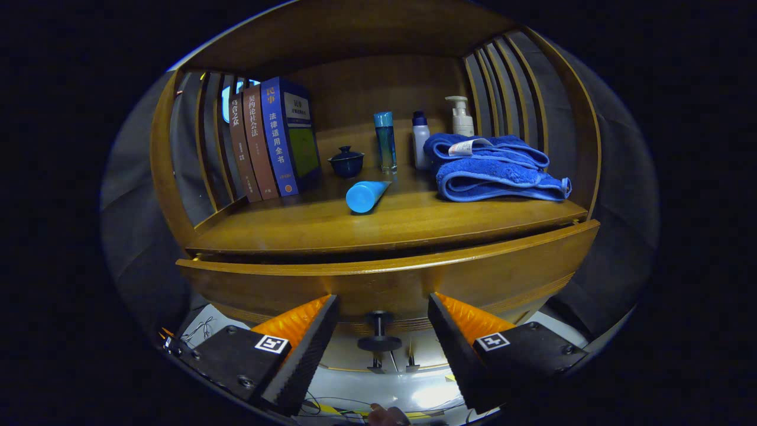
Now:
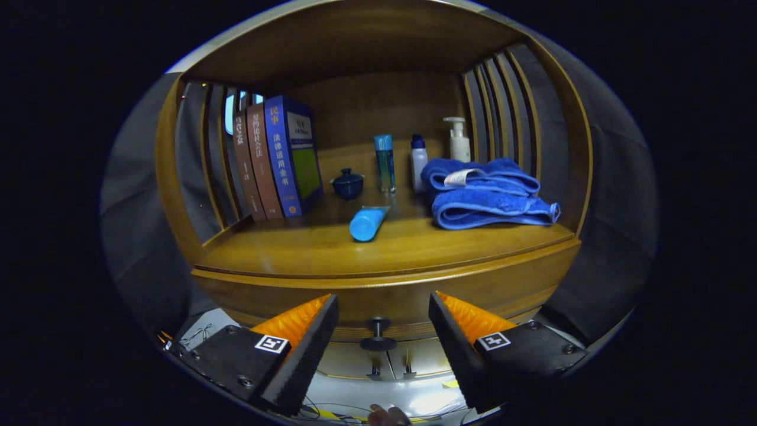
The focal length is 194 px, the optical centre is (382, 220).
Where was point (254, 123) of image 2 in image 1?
[249, 104]
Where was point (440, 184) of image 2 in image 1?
[444, 154]
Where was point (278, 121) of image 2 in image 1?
[275, 100]
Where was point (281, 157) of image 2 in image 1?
[277, 135]
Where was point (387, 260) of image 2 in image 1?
[388, 231]
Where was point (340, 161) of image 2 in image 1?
[339, 141]
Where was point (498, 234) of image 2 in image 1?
[509, 206]
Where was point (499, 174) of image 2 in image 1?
[506, 146]
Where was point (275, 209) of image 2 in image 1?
[270, 189]
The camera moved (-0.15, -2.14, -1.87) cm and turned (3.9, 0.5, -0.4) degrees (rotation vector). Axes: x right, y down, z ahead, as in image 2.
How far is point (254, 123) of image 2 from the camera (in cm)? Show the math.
Match in image 1: (249, 104)
Lens distortion: too large to triangulate
Depth by eye ≈ 25.8 cm
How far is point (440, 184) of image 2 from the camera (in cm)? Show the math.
Match in image 1: (444, 154)
Lens distortion: too large to triangulate
Depth by eye ≈ 23.0 cm
